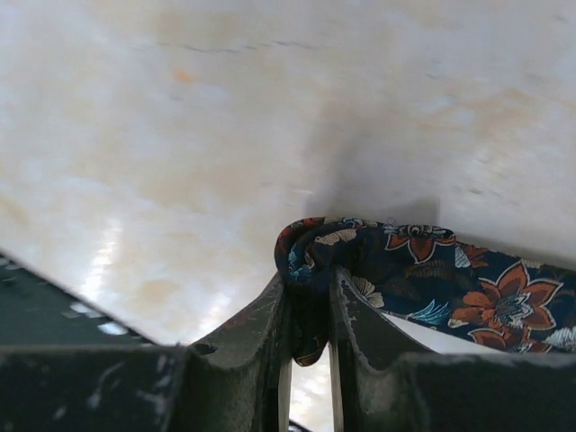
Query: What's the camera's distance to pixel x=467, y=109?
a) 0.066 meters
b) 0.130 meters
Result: b) 0.130 meters
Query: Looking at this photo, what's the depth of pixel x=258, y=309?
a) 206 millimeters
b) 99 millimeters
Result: b) 99 millimeters
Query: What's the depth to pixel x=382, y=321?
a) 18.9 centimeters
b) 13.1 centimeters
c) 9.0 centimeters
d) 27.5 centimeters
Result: c) 9.0 centimeters
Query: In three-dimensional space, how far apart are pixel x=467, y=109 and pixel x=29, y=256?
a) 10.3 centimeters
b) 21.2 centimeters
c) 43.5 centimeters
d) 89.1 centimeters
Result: b) 21.2 centimeters
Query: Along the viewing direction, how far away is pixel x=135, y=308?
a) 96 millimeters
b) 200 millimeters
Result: b) 200 millimeters
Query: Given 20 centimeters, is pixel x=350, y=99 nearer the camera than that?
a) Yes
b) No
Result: a) Yes
